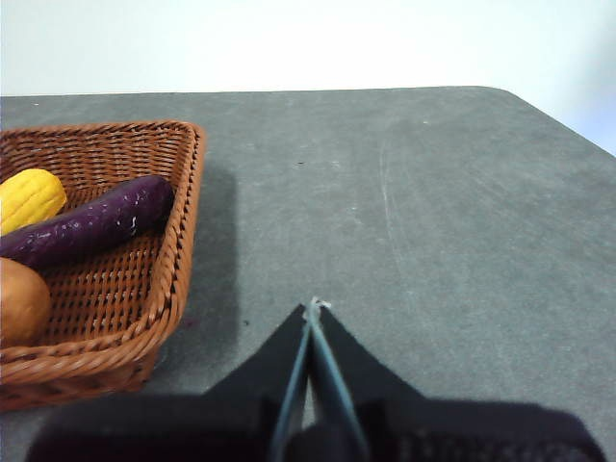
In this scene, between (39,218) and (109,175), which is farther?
(109,175)

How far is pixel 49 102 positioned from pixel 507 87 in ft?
2.409

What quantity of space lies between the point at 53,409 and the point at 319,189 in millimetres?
290

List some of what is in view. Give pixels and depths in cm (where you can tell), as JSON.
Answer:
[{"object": "purple eggplant", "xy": [90, 222], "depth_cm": 29.1}, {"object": "yellow corn cob", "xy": [29, 196], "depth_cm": 31.9}, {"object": "brown potato", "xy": [18, 300], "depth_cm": 22.0}, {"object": "basket", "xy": [144, 289]}]

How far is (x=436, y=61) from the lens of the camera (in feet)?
2.359

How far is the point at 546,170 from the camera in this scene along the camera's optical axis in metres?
0.489

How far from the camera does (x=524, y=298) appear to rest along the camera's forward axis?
0.314 metres

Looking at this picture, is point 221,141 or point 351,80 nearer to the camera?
point 221,141

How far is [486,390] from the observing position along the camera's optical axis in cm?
25.0

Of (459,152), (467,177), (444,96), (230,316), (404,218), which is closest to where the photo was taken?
(230,316)

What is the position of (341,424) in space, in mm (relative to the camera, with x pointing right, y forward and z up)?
(5, 83, -37)

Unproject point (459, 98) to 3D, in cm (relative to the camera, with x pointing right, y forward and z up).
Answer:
(23.4, 71.0, 21.4)

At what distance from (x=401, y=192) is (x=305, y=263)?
0.153 meters

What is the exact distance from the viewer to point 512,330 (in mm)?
289

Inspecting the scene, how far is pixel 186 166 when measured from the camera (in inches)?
13.11

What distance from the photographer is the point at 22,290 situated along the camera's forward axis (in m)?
0.224

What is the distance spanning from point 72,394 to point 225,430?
8.61 inches

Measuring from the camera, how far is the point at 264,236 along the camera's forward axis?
37.1 cm
